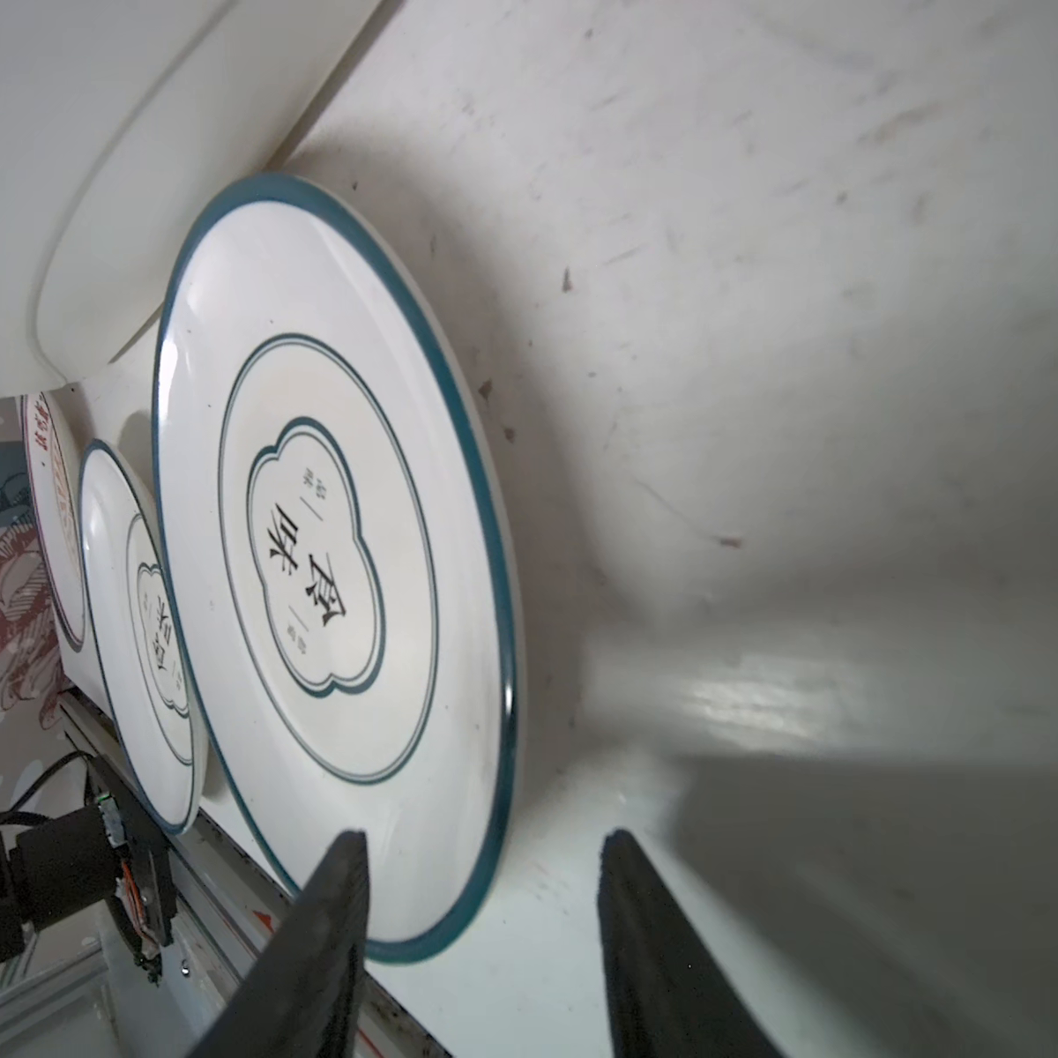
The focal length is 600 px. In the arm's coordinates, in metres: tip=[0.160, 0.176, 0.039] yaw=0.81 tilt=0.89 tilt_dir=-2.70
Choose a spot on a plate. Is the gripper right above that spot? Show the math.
Plate: at (336, 538)
Going straight down, the gripper lands at: (514, 833)
Error right in the image ~ -0.076 m
Error up in the image ~ 0.034 m
Image right, in the arm's axes = (cos(yaw), sin(yaw)) = (cos(0.81), sin(0.81)) = (0.689, 0.724)
Image up, in the arm's axes = (-sin(yaw), cos(yaw)) = (-0.724, 0.689)
Move = error right * image right + error up * image up = -0.076 * (0.689, 0.724) + 0.034 * (-0.724, 0.689) = (-0.077, -0.032) m
Goal = tip + move = (0.160, 0.176) + (-0.077, -0.032) = (0.083, 0.144) m
Length of the move = sqrt((-0.077)**2 + (-0.032)**2) = 0.083 m
Lined up (within 0.02 m)? 0.083 >= 0.02, so no
